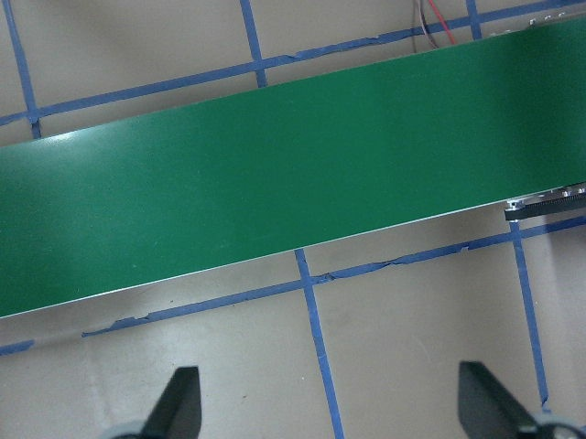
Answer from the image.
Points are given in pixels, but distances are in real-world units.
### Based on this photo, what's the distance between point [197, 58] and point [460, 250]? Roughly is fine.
35 centimeters

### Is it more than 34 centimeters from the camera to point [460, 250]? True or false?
true

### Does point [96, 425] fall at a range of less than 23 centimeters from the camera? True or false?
false

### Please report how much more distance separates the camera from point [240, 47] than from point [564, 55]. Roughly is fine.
6 centimeters

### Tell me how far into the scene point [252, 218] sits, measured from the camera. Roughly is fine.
39 centimeters

